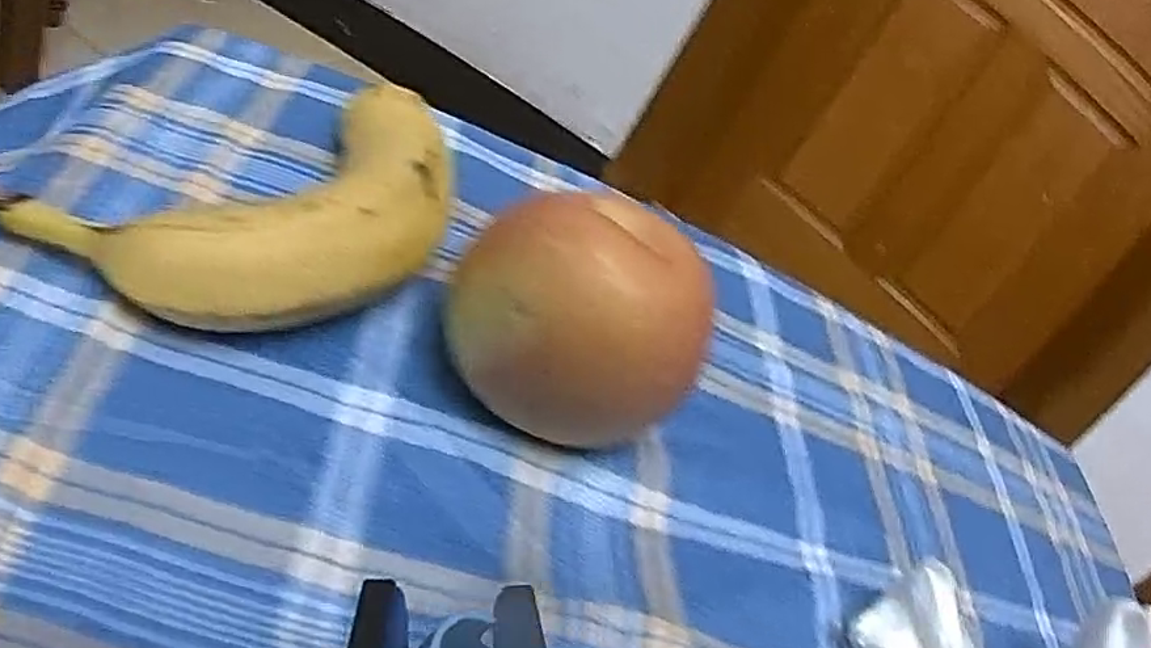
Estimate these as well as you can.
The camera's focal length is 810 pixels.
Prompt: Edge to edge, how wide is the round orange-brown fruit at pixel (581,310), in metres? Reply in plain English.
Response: The true width of the round orange-brown fruit at pixel (581,310) is 0.067 m.

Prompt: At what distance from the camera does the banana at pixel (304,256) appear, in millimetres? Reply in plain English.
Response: The distance between the lens and the banana at pixel (304,256) is 193 mm.

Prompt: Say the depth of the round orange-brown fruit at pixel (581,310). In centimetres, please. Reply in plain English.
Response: From where the picture was taken, the round orange-brown fruit at pixel (581,310) is about 18.3 cm away.

